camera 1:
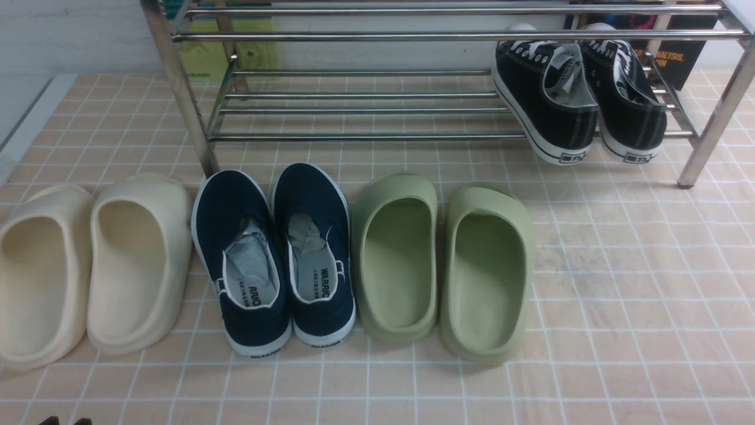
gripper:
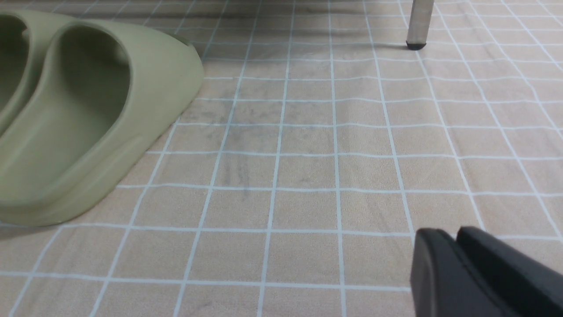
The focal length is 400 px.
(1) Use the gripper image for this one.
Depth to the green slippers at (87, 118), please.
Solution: 354 millimetres
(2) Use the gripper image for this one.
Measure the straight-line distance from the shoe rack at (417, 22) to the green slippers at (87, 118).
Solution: 346 millimetres
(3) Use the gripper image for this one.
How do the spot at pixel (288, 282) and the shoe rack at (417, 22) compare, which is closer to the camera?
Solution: The spot at pixel (288, 282)
